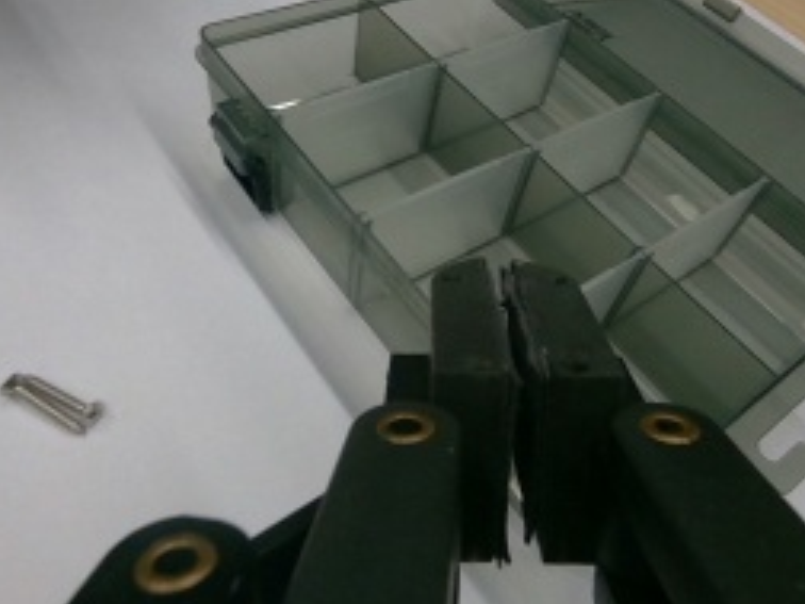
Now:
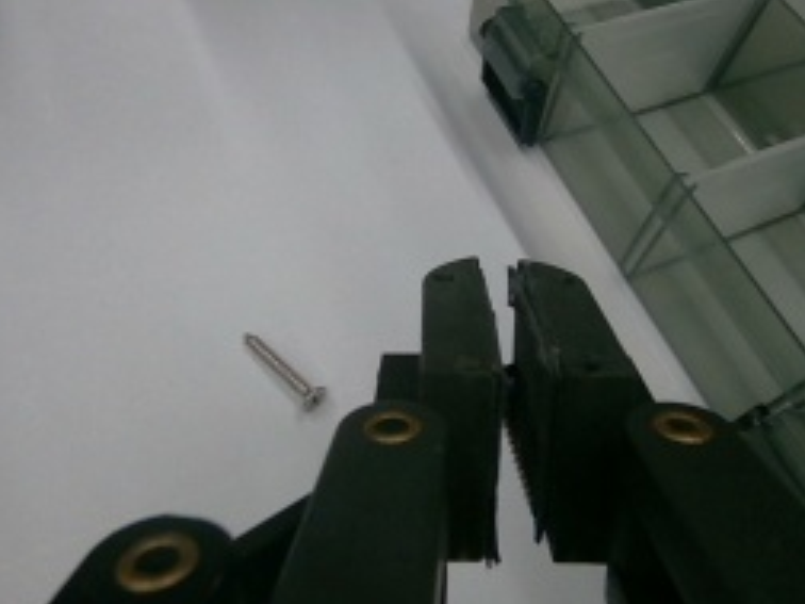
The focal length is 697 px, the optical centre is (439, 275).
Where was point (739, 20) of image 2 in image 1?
[425, 93]
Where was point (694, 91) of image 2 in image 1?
[412, 152]
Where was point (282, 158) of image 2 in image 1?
[42, 248]
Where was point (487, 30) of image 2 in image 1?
[213, 122]
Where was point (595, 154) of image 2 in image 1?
[309, 210]
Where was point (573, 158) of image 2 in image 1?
[303, 217]
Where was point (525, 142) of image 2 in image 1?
[264, 209]
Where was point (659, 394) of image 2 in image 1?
hidden
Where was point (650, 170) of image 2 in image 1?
[342, 216]
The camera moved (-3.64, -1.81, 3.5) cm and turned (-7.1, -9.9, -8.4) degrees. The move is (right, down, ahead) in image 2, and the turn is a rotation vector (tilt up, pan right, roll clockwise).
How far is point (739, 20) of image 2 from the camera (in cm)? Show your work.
In image 1: (425, 93)
Lens distortion: small
Without the rotation = (425, 93) rotated by (7.1, 9.9, 8.4) degrees = (583, 3)
Disparity in x = 583 - 739 = -156 px
Pixels from centre = 583 - 439 = 144 px
Depth = (focal length * move right - pixels from centre * move ahead) / disparity = (697 * (-3.64) - 144 * 3.5) / (-156) = (-2537.08 - 504) / (-156) = -3041.08 / (-156) = 19.5 cm
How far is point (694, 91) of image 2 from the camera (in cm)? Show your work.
In image 1: (412, 152)
Lens distortion: small
Without the rotation = (412, 152) rotated by (7.1, 9.9, 8.4) degrees = (559, 65)
Disparity in x = 559 - 694 = -135 px
Pixels from centre = 559 - 439 = 120 px
Depth = (focal length * move right - pixels from centre * move ahead) / disparity = (697 * (-3.64) - 120 * 3.5) / (-135) = (-2537.08 - 420) / (-135) = -2957.08 / (-135) = 21.9 cm
